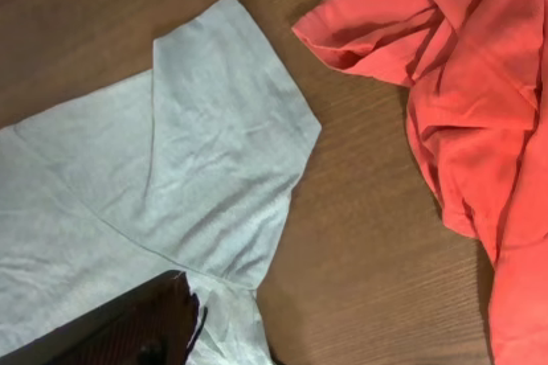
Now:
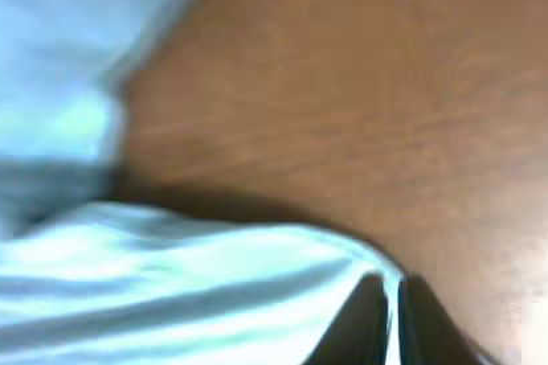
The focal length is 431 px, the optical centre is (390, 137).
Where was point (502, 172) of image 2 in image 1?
[322, 200]
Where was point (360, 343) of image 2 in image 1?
on the gripper
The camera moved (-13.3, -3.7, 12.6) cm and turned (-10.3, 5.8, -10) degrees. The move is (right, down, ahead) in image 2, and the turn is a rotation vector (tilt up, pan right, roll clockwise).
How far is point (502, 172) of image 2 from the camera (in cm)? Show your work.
In image 1: (322, 200)
Lens distortion: small
Corrected for the turn = (322, 200) rotated by (10.3, -5.8, 10) degrees = (274, 106)
Disparity in x = 274 - 502 = -228 px
Pixels from centre = 274 - 390 = -116 px
Depth = (focal length * move right - pixels from centre * move ahead) / disparity = (431 * (-13.3) - (-116) * 12.6) / (-228) = (-5732.3 - (-1461.6)) / (-228) = -4270.7 / (-228) = 18.7 cm
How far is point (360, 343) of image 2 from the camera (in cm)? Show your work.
In image 1: it moves with the camera, so can't triangulate
Depth by eye: about 6.2 cm
